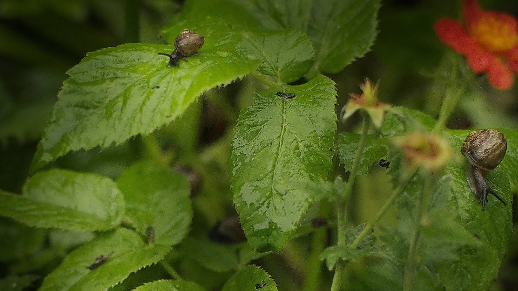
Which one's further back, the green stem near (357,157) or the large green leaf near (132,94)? The large green leaf
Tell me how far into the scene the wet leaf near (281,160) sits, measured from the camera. About 0.263 m
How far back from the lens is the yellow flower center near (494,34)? About 0.288 m
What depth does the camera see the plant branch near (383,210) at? About 0.242 m
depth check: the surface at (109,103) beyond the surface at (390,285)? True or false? False
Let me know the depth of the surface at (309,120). About 0.269 m
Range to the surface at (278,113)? About 0.273 m
